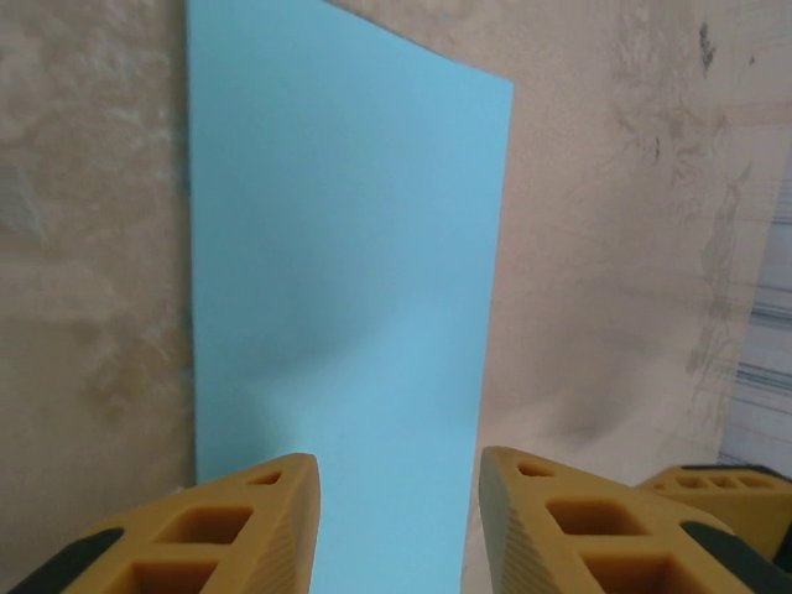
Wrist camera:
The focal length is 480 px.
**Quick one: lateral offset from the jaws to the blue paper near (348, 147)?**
1.0 centimeters to the left.

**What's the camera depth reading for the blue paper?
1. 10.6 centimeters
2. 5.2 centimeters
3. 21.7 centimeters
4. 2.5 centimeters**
1. 10.6 centimeters

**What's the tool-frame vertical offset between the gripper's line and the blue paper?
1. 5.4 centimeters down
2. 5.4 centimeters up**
2. 5.4 centimeters up

